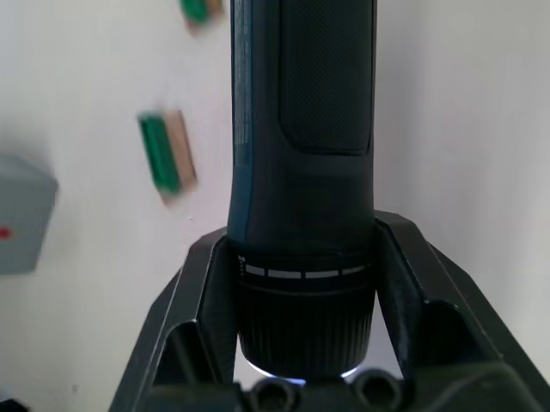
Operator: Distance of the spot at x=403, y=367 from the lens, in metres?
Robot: about 0.068m
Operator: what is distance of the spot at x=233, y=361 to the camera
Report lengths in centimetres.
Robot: about 7.5cm
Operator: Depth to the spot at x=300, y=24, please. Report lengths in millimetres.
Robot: about 68mm
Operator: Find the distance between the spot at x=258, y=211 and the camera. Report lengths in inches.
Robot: about 3.0in
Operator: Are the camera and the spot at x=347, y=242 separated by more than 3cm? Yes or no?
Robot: yes
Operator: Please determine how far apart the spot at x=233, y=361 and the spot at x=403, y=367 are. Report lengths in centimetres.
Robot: about 3.6cm
